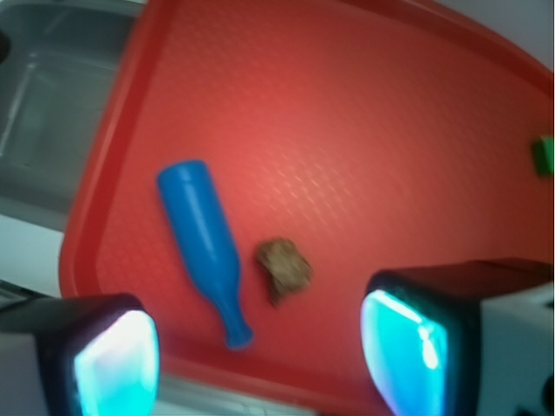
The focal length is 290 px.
The distance between the camera and the spot at pixel column 47, row 139 comes out to 20.6 cm.
The depth of the spot at pixel column 98, row 276 is 19.3 cm.
Measured from the camera, the spot at pixel column 207, row 42 is 21.4 cm away.
The distance from the camera to the spot at pixel column 353, row 306 is 20.2 cm.
